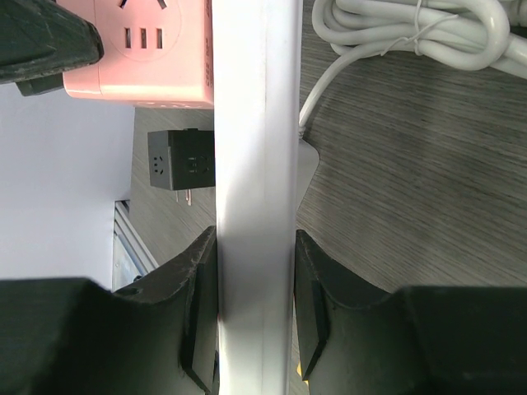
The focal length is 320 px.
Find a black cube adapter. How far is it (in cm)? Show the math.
Pixel: (179, 154)
Opposite edges: (180, 130), (183, 189)
Apparent size = sqrt((183 - 180)^2 + (189 - 130)^2) = 59 px
Actual size: about 5.8 cm
Depth = focal length * actual size / apparent size = 320 * 5.8 / 59 = 31.5 cm
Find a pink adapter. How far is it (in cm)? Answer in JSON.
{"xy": [156, 62], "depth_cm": 12.7}
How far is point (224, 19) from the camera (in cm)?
10.4
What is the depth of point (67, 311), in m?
0.04
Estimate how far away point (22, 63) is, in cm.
10.8
